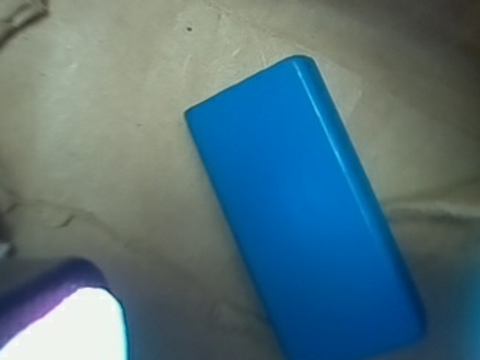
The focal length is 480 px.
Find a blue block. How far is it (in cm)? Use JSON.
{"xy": [305, 217], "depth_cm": 9.9}
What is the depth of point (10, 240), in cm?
10.6
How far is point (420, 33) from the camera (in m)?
0.111
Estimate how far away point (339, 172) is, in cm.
9.8
